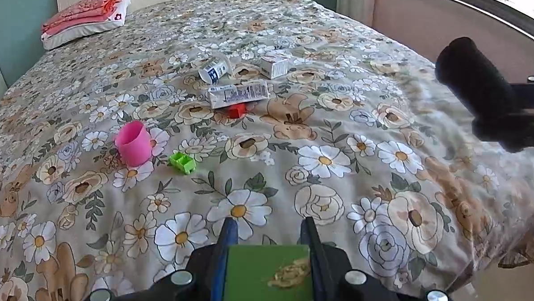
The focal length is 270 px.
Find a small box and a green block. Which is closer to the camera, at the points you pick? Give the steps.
Small box: pixel (274, 66), depth ≈ 62.7 cm
Green block: pixel (269, 282), depth ≈ 8.5 cm
Compare the depths: 8.5 < 62.7
Closer to the camera: green block
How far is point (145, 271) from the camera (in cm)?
28.8
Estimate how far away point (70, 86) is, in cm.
77.0
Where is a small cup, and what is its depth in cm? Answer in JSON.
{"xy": [132, 143], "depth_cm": 41.0}
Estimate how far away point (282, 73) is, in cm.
66.0
